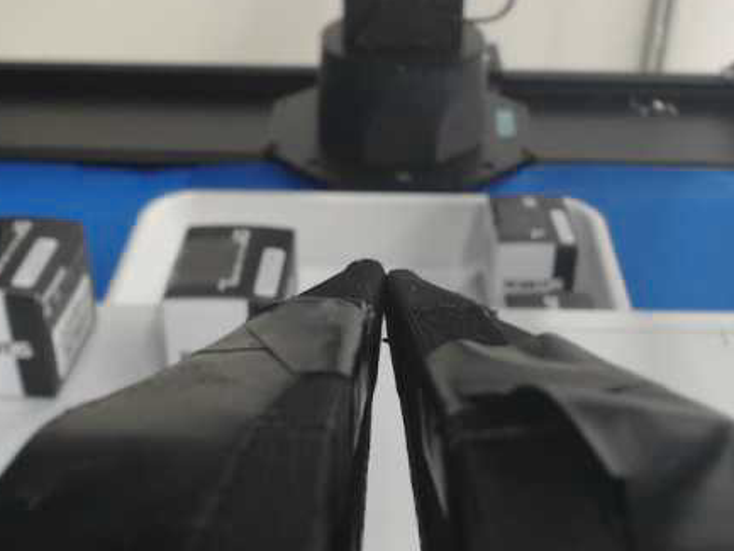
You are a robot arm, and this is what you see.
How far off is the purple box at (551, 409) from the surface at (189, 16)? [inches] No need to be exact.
I can't spot any purple box.
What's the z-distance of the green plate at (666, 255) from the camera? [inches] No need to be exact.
This photo doesn't show any green plate.
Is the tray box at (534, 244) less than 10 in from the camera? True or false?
False.
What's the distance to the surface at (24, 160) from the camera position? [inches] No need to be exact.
Approximately 30 in.
